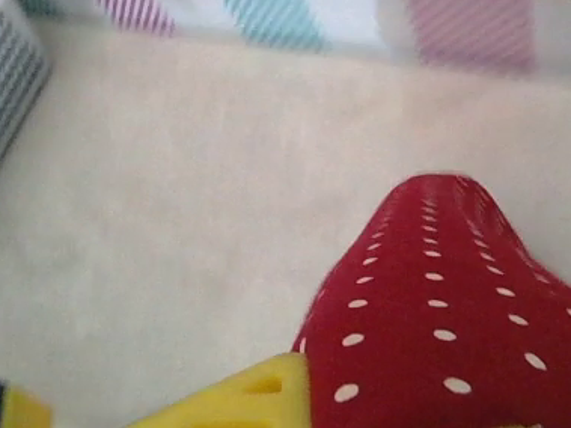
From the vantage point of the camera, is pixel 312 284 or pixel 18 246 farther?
pixel 18 246

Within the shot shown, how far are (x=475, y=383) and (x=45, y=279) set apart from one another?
49.8 cm

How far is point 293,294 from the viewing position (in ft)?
1.371

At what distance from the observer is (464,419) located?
0.068 meters

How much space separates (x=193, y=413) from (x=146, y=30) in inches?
23.33

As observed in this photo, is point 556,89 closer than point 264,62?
Yes

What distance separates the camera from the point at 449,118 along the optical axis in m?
0.425

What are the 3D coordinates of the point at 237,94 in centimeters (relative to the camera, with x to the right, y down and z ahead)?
(-4.2, -10.6, 51.9)

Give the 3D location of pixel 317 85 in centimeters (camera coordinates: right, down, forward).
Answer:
(2.7, -10.8, 48.8)

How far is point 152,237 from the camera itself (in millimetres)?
487

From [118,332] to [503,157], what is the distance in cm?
31.0

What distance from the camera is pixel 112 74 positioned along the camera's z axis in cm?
59.8

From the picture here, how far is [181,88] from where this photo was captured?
550mm

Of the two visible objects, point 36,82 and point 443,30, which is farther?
point 36,82

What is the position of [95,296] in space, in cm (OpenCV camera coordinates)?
(-15.1, 6.5, 48.5)

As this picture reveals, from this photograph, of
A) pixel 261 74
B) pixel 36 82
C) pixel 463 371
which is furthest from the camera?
pixel 36 82

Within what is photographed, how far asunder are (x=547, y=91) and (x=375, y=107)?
0.412 feet

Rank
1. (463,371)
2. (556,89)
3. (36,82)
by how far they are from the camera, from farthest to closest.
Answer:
(36,82) > (556,89) > (463,371)

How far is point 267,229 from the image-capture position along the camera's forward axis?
1.468ft

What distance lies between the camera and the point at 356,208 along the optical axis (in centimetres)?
42.5

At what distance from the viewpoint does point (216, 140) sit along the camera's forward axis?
505 millimetres

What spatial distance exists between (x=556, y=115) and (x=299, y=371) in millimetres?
371

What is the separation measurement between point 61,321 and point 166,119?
19.2 centimetres
